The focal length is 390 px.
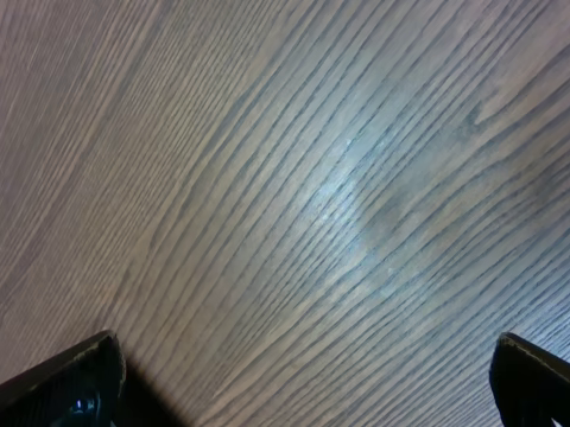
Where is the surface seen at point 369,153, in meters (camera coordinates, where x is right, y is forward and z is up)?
(0.051, 0.226, 0.036)

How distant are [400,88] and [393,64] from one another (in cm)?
1.4

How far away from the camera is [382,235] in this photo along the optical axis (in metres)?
0.230

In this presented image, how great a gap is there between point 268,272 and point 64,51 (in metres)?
0.232

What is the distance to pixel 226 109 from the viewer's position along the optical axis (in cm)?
25.8

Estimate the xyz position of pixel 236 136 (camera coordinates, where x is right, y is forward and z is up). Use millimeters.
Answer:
(-31, 258, 51)

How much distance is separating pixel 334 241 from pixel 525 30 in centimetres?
15.4

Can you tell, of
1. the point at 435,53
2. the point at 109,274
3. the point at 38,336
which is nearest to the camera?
the point at 435,53

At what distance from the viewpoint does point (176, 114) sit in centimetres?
27.3

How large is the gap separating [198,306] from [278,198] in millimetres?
107

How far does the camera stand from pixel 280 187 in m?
0.251

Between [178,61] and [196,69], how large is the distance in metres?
0.015

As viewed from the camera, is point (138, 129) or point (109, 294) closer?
point (138, 129)

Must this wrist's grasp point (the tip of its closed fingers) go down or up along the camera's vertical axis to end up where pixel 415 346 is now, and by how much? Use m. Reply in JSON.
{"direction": "down", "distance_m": 0.048}

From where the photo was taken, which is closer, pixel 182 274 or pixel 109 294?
pixel 182 274

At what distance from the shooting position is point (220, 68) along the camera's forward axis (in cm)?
25.5

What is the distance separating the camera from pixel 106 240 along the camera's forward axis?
318mm

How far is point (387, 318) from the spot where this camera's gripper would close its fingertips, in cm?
15.8

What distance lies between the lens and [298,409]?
0.273 m

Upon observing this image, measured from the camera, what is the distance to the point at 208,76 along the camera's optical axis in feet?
0.850

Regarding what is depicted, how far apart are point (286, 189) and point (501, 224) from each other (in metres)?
0.128

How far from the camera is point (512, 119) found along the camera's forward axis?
0.195 meters

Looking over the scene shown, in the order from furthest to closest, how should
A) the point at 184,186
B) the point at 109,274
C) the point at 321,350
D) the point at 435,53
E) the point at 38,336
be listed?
1. the point at 38,336
2. the point at 109,274
3. the point at 184,186
4. the point at 321,350
5. the point at 435,53

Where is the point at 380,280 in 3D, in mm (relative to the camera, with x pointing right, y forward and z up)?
(59, 235, -41)

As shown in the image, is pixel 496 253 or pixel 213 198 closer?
pixel 496 253

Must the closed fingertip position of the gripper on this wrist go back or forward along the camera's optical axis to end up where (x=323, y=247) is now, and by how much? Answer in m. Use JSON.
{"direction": "forward", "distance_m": 0.151}

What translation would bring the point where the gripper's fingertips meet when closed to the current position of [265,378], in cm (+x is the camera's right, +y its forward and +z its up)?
(-1.9, 18.5, -8.5)
